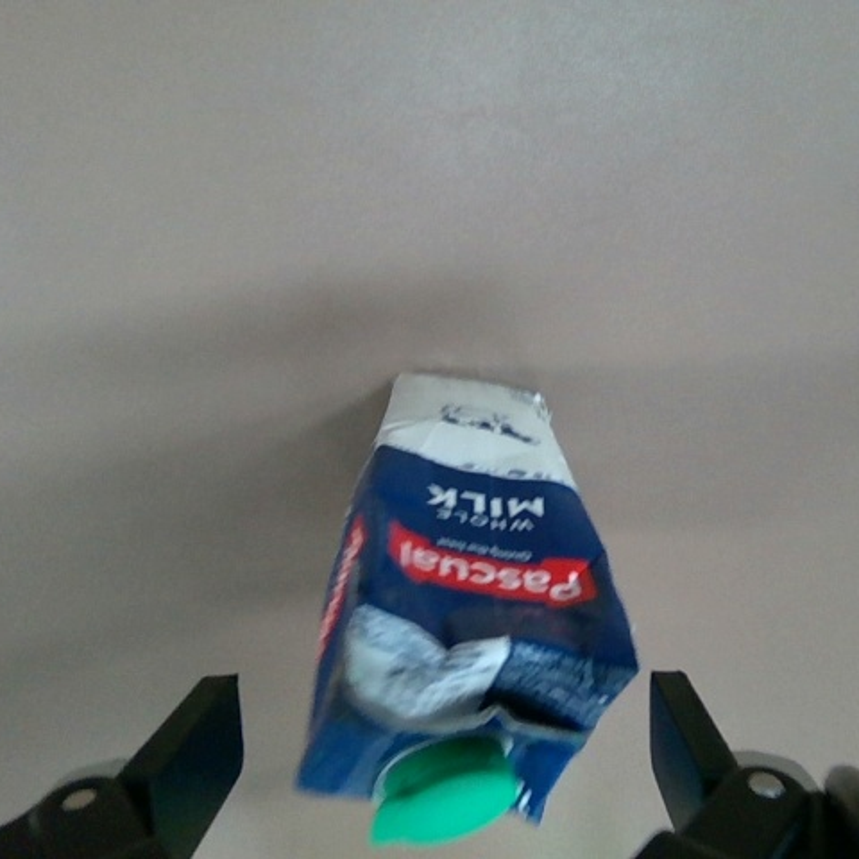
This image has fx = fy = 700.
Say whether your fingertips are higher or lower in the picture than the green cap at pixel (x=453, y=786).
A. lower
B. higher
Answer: B
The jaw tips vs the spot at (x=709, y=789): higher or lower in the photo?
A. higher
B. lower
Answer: A
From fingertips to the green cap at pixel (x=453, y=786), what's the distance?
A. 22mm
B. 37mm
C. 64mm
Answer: A
